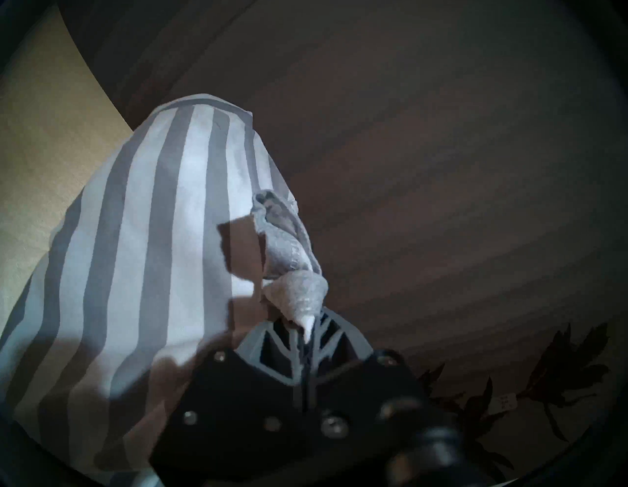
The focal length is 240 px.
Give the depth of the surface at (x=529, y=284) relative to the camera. 0.767m, roughly.
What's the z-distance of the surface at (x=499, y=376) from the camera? I'd estimate 0.920m.
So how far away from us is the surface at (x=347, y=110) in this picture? 0.633m, roughly.
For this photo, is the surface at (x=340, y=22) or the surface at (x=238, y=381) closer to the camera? That's the surface at (x=238, y=381).
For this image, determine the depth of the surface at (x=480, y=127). Looks like 0.566m.
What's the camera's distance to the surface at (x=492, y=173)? That's 0.618m.
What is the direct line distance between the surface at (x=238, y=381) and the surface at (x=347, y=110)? About 0.707m.
